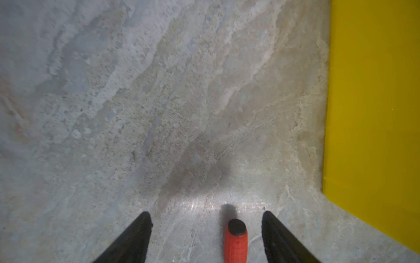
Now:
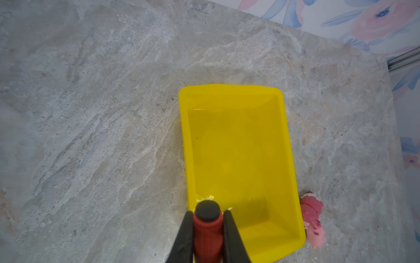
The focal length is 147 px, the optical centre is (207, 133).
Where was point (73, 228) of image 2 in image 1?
[131, 147]
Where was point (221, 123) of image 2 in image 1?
out of view
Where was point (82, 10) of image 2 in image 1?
out of view
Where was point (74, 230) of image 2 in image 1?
[132, 151]
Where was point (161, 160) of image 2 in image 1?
[284, 36]
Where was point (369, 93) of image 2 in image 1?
out of view
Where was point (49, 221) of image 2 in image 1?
[87, 130]
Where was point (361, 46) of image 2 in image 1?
out of view
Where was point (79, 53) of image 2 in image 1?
out of view
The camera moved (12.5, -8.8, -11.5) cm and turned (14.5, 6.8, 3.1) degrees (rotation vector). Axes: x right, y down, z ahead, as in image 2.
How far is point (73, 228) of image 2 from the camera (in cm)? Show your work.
In image 1: (131, 147)
Lens distortion: small, but non-square pixels can throw off triangulation
Depth ≈ 21.3 cm
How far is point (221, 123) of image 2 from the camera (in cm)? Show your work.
In image 1: out of view, so can't triangulate
Depth ≈ 29.2 cm
